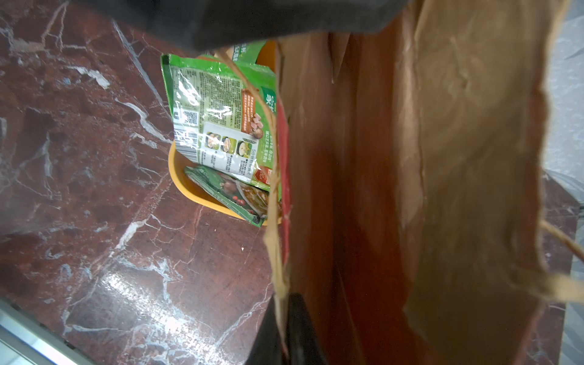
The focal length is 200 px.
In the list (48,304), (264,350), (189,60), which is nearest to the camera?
(264,350)

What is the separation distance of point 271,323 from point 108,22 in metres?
0.442

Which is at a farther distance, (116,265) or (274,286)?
(116,265)

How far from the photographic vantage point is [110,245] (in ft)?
0.823

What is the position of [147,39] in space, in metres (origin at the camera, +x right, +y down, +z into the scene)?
(-0.212, -0.208, 0.316)

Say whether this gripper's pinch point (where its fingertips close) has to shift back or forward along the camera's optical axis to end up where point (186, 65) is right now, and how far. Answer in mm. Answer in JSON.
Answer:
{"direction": "forward", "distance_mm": 111}

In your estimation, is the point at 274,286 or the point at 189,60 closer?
the point at 274,286

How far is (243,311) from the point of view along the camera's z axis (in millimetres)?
271

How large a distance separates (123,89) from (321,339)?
0.372m

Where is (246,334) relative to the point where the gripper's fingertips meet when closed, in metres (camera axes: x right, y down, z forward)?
(-0.052, 0.132, 0.172)

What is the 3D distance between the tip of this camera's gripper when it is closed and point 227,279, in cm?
20.8

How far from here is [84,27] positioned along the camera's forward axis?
0.973 ft

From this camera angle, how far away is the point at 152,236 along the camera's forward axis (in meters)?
0.264

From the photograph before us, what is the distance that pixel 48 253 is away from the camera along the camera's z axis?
9.26 inches

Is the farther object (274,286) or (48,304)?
(48,304)

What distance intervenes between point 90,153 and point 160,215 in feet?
0.380

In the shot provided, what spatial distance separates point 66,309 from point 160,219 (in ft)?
0.413

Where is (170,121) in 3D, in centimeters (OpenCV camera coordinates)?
(-16.7, -8.4, 29.9)

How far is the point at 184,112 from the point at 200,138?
0.096 feet

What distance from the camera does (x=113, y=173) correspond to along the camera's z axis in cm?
26.8

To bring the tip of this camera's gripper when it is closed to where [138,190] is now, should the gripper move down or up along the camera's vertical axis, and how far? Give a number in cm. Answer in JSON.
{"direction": "up", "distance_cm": 4.2}

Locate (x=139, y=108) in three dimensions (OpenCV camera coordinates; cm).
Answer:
(-20.8, -10.0, 29.2)

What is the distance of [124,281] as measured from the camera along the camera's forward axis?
247 millimetres

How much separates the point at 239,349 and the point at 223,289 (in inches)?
2.83

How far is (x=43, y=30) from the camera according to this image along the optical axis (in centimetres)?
28.3

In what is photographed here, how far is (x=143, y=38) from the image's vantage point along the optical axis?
0.314m

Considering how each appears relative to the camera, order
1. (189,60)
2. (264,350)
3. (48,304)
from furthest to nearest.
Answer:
1. (48,304)
2. (189,60)
3. (264,350)
